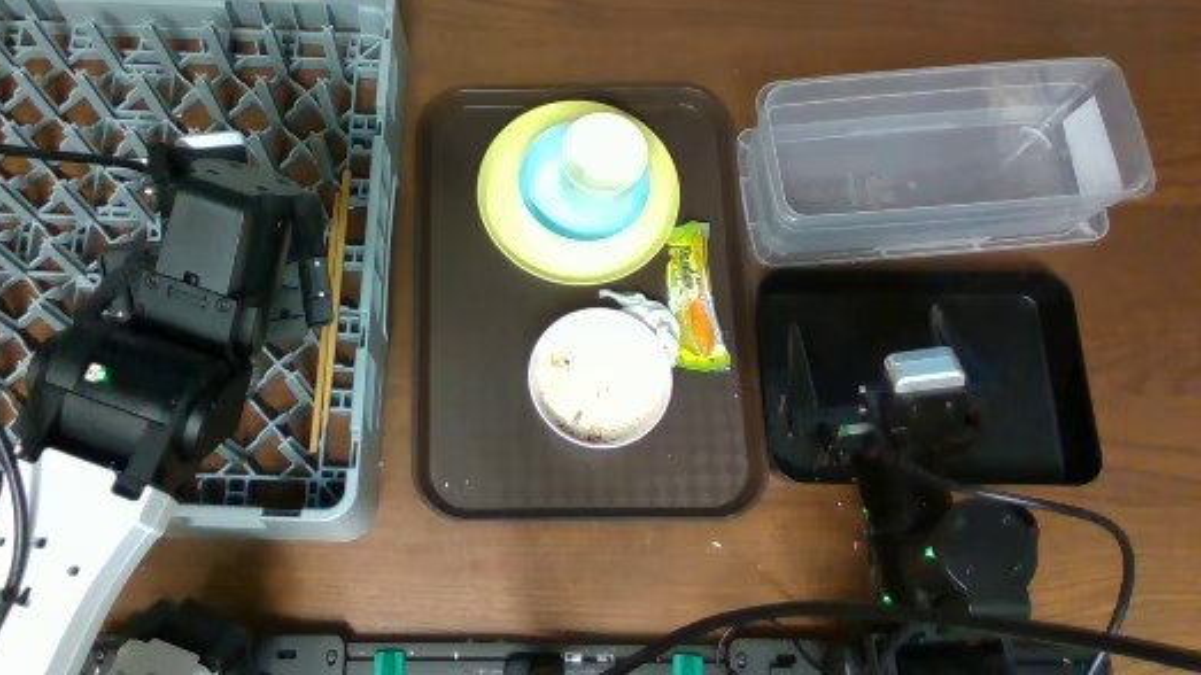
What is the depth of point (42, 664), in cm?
42.0
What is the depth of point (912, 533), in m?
0.624
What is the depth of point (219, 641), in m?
0.689
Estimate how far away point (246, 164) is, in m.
0.540
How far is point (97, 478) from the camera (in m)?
0.442
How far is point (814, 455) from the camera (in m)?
0.729
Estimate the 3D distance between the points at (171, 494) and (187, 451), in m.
0.025
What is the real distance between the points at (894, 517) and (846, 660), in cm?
10.5
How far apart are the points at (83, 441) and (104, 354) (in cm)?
3.9
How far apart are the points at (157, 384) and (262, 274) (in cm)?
8.7
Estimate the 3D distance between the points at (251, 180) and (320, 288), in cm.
15.1
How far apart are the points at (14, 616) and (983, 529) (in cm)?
50.4
